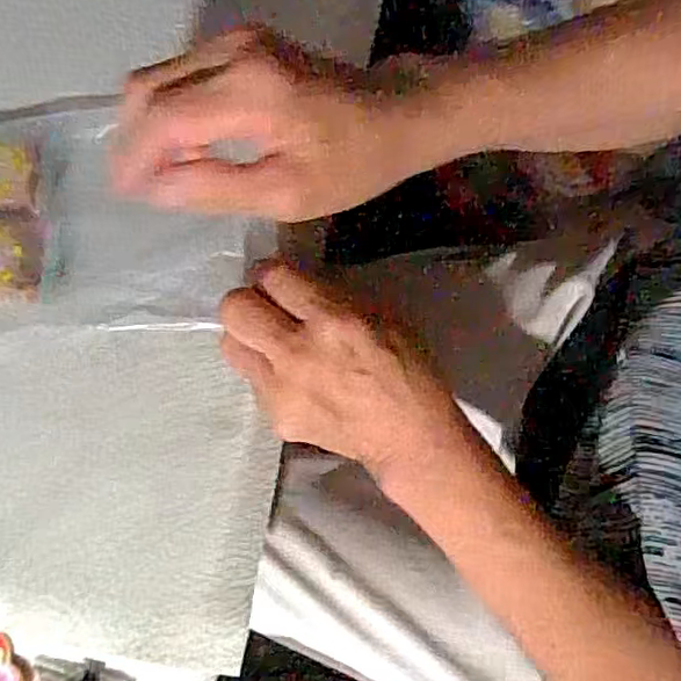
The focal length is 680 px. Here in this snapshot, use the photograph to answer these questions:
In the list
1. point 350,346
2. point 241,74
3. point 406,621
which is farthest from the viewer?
point 406,621

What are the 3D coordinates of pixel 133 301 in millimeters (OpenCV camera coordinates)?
(-110, -20, 357)

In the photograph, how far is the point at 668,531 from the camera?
0.30 m

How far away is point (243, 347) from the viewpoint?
1.030 feet

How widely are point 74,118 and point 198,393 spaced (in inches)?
6.72

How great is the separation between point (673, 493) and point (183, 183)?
0.25 metres

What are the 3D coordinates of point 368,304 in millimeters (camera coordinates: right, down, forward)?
(18, -22, 462)

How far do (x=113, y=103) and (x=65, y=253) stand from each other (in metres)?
0.09

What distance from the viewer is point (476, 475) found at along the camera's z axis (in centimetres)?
31.5

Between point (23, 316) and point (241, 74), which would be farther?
point (23, 316)

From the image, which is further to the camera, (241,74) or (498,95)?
(498,95)

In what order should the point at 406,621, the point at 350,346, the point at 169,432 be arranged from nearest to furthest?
the point at 350,346
the point at 169,432
the point at 406,621

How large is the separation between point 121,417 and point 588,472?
0.25 meters

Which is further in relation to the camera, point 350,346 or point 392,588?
point 392,588

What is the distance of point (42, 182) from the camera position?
1.207ft

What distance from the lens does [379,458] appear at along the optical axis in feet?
1.07

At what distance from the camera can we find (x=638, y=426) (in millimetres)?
335

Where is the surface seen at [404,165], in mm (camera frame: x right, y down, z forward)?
(27, -74, 300)

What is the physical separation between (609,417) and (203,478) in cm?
21.9

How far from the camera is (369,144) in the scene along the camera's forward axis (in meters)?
0.28

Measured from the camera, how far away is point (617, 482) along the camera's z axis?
35.0cm

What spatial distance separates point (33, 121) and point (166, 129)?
0.534 ft

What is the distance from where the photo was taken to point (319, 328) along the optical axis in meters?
0.30
